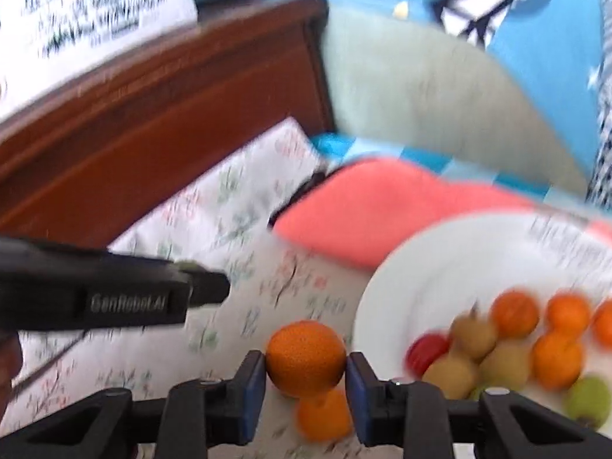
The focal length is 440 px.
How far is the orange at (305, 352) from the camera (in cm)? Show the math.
Physical size ≈ 2.5 cm
Edge pixels: (301, 321), (311, 396)
Apparent size = √((311 - 301)² + (396 - 321)²) = 76 px
Distance = focal length · physical size / apparent size = 440 · 2.5 / 76 = 14.5 cm
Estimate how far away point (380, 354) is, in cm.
24.9
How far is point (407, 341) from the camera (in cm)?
25.6
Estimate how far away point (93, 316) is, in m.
0.123
